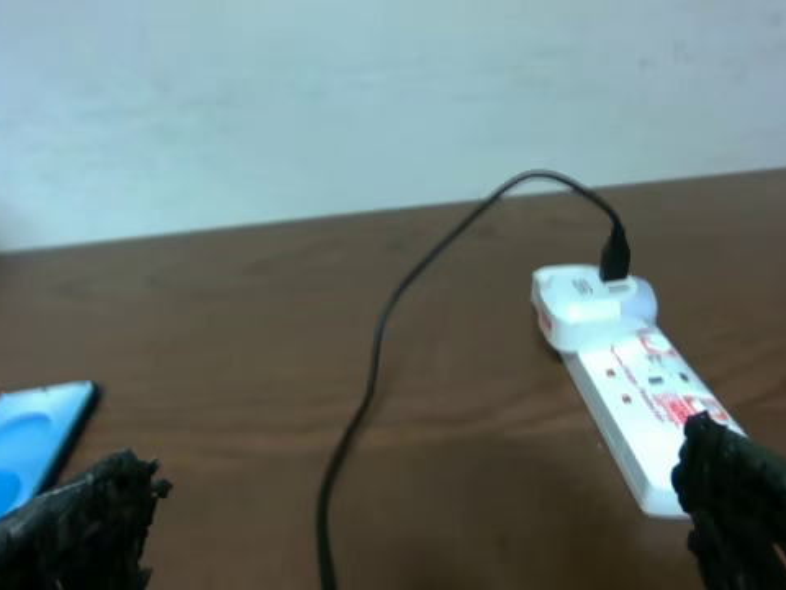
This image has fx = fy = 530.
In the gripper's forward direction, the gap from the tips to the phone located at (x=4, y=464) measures 7 in.
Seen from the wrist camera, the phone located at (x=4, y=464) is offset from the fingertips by 9 in to the left.
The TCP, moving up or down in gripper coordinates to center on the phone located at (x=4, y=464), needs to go 6 in down.
